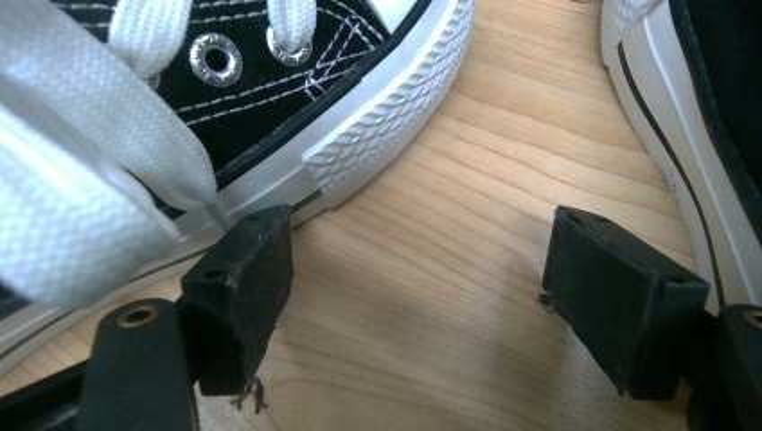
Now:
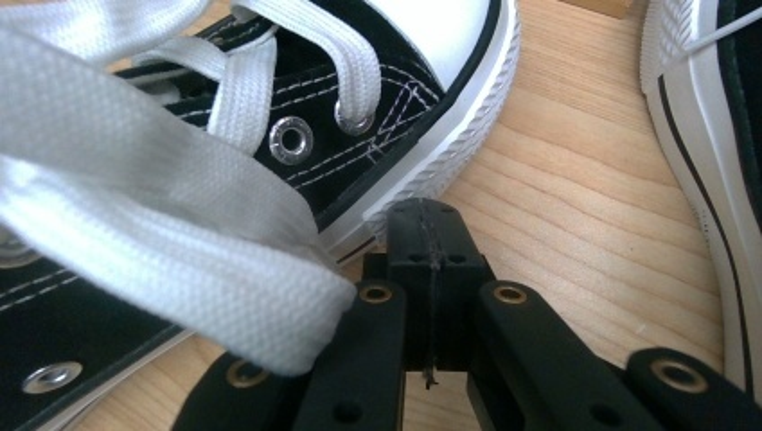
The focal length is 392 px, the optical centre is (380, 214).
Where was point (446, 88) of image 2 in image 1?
[391, 29]
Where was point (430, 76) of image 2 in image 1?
[372, 13]
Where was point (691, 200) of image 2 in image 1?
[658, 162]
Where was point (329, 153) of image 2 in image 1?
[261, 81]
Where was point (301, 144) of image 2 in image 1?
[228, 66]
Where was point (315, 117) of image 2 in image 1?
[244, 39]
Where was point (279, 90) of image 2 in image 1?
[202, 4]
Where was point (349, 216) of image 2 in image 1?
[285, 155]
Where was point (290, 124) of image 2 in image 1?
[214, 42]
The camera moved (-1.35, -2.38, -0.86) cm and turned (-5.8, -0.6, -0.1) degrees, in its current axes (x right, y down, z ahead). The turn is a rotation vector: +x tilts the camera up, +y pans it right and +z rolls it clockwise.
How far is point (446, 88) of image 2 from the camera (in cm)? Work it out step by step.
In image 1: (391, 29)
Lens distortion: small
Without the rotation = (391, 29) rotated by (5.8, 0.6, 0.1) degrees = (396, -22)
Parallax in y = -22 - 88 = -110 px
Pixels from centre = -22 - 214 = -236 px
Depth = (focal length * move down - pixels from centre * move ahead) / parallax = (392 * (-2.38) - (-236) * (-0.86)) / (-110) = (-932.96 - 202.96) / (-110) = -1135.92 / (-110) = 10.3 cm
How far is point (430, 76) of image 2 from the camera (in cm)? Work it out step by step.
In image 1: (372, 13)
Lens distortion: small
Without the rotation = (372, 13) rotated by (5.8, 0.6, 0.1) degrees = (376, -40)
Parallax in y = -40 - 76 = -116 px
Pixels from centre = -40 - 214 = -254 px
Depth = (focal length * move down - pixels from centre * move ahead) / parallax = (392 * (-2.38) - (-254) * (-0.86)) / (-116) = (-932.96 - 218.44) / (-116) = -1151.4 / (-116) = 9.9 cm
